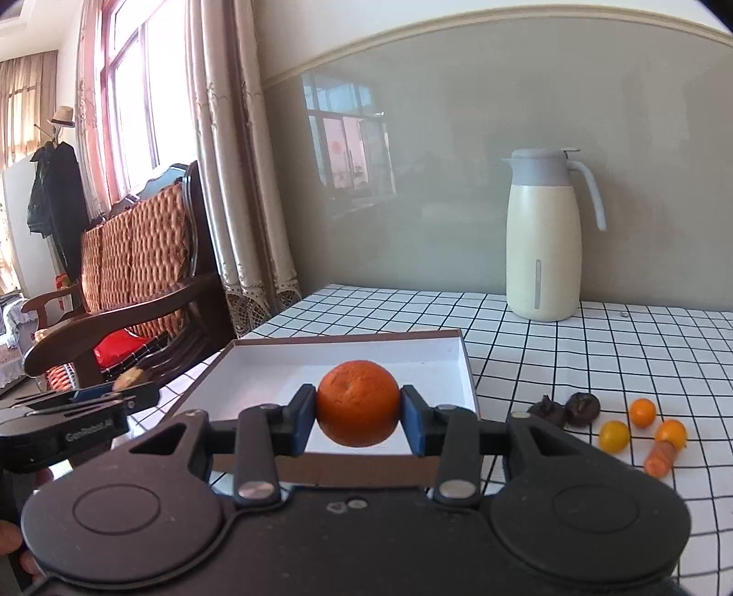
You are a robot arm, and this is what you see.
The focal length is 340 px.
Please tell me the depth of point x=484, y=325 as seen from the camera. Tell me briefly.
Measured from the camera, point x=484, y=325 is 51.5 centimeters away.
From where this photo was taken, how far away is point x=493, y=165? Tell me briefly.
Relative to the camera, point x=493, y=165 sits at a depth of 54.3 centimeters.
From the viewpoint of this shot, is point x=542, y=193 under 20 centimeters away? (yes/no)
No
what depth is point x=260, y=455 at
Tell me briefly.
The range from the camera to point x=260, y=455 is 7.0 centimeters.
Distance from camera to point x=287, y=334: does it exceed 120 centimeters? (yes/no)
No
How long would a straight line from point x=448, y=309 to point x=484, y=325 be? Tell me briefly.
The distance separating point x=448, y=309 and point x=484, y=325 is roughly 8.7 centimeters.
